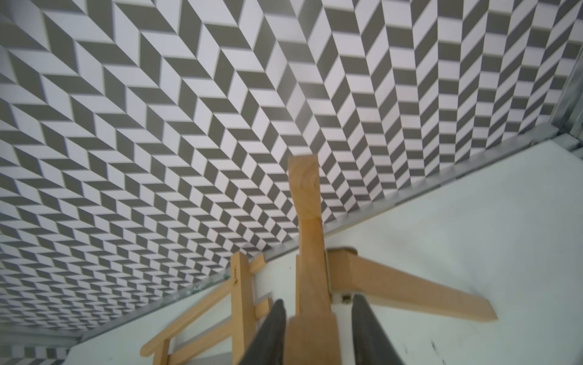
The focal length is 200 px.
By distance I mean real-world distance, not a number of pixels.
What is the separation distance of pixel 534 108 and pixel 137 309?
833 millimetres

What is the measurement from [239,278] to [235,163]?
199mm

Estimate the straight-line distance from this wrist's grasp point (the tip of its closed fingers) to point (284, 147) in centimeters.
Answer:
19.3

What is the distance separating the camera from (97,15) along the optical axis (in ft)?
0.510

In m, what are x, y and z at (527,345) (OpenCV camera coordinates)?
(0.222, 0.143, 0.196)

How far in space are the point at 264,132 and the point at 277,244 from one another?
9.00 inches

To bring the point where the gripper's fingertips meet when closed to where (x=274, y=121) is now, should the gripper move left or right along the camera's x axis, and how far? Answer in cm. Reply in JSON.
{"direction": "left", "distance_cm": 3.1}

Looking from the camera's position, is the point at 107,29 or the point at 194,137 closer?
the point at 107,29

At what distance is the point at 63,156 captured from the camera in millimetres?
225

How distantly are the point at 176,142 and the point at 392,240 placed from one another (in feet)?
1.055

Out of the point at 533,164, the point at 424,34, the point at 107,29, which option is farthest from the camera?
the point at 533,164

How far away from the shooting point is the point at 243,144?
247 mm

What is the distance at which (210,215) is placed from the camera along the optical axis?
32.1 cm

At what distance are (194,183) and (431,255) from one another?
33.5 centimetres

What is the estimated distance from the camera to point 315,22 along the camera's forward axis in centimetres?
17.8

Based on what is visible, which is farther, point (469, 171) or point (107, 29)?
point (469, 171)

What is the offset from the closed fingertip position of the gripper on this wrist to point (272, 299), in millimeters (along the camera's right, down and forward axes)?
(-46, 125, 248)

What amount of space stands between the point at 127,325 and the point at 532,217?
0.771 metres

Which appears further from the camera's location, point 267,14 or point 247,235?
point 247,235

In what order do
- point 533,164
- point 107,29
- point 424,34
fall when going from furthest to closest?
point 533,164 → point 424,34 → point 107,29

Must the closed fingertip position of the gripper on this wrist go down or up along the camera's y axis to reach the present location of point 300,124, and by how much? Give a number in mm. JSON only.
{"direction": "up", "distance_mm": 119}

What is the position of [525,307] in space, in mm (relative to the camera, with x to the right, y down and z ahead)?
(236, 116, 210)

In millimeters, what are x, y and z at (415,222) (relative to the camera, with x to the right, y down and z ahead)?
(184, 52, 317)

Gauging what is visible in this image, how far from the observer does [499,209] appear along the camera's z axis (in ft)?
0.902

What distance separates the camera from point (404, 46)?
0.664 ft

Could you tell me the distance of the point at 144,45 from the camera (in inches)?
6.75

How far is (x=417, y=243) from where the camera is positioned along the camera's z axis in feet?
0.975
